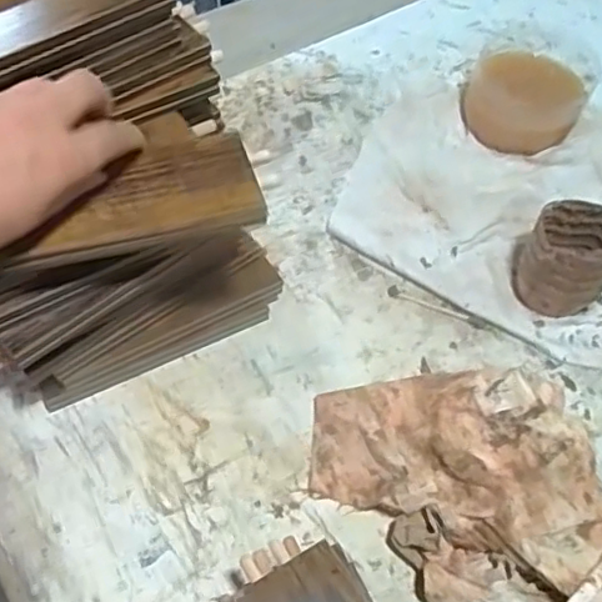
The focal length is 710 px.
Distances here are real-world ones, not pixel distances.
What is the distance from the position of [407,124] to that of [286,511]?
0.405m

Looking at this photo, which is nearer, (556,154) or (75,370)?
(75,370)

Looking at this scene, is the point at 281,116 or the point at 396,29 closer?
the point at 281,116

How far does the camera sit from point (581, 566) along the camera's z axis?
1.447 feet

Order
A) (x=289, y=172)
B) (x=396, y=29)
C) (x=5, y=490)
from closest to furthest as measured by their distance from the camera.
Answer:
(x=5, y=490) → (x=289, y=172) → (x=396, y=29)

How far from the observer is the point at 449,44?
2.624ft

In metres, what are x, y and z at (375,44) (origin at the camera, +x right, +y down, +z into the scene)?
(0.077, -0.272, 0.793)

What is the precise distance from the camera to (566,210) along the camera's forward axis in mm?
582

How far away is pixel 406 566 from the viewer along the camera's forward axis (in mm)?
465

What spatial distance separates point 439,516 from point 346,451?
3.15 inches

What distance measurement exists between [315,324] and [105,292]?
0.186m

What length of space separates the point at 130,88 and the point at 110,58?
0.025 meters

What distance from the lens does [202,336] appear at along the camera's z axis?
545 millimetres

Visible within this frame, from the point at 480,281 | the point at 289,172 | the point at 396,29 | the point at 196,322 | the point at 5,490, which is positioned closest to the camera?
the point at 5,490

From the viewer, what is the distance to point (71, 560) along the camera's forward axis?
44.1cm

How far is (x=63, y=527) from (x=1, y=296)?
16.1 centimetres

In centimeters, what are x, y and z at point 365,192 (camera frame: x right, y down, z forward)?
(5.6, -9.5, 65.1)

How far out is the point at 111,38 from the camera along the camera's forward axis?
1.399 feet

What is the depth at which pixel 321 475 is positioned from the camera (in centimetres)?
49.1

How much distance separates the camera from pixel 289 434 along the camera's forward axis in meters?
0.511

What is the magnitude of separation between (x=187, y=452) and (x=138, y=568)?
0.088 m

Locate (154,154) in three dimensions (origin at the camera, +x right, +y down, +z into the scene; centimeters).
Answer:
(-9.1, -9.0, 43.7)
